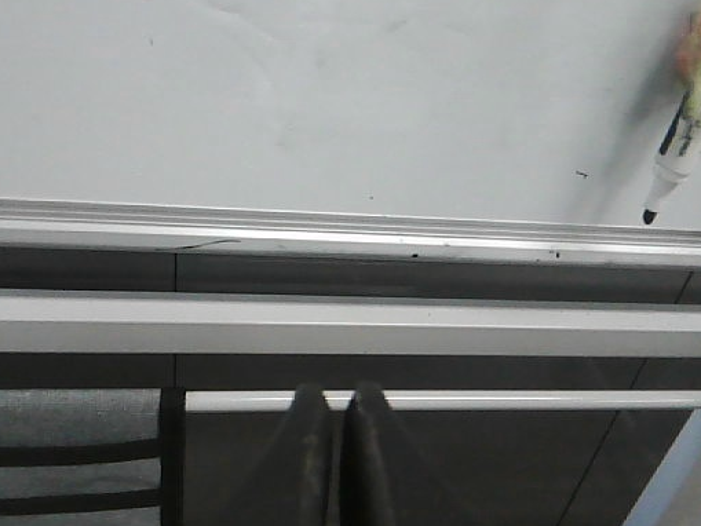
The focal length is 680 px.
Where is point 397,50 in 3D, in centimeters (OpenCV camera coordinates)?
(1.6, -7.4, 23.5)

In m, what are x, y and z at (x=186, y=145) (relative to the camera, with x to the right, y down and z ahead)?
(-0.060, -0.043, 0.245)

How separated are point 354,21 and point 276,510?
0.611ft

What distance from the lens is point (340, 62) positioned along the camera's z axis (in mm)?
234

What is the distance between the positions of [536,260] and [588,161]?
0.048 m

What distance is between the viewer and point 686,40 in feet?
0.799

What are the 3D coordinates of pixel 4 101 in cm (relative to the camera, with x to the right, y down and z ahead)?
(-11.6, -5.4, 22.6)

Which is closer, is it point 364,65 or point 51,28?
point 51,28

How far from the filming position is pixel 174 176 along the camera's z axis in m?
0.252

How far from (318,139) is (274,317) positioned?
0.087 metres

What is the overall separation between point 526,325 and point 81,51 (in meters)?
0.221

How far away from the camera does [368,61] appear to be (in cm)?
23.6

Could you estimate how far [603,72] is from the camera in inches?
9.94

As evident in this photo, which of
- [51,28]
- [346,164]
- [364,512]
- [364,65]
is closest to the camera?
[364,512]

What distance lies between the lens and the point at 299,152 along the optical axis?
25.3 cm

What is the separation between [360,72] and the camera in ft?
0.779

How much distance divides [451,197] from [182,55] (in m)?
0.117

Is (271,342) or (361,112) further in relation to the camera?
(271,342)

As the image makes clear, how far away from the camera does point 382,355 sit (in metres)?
0.331

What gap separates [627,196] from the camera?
0.289 metres

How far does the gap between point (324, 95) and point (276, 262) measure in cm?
7.7

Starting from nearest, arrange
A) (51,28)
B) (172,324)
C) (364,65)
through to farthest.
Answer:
(51,28), (364,65), (172,324)

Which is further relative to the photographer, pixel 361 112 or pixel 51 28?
pixel 361 112
